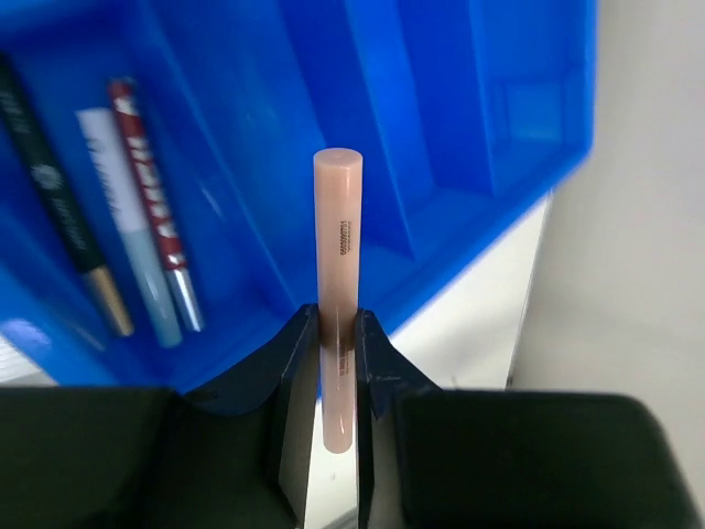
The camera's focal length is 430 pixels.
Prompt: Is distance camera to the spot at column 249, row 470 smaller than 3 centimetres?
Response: no

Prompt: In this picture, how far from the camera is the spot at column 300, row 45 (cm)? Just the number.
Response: 23.1

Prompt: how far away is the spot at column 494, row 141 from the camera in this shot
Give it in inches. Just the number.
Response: 14.5

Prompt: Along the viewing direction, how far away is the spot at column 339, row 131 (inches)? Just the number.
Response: 9.8

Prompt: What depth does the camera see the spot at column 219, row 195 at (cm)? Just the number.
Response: 21.0

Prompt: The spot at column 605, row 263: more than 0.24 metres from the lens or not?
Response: yes

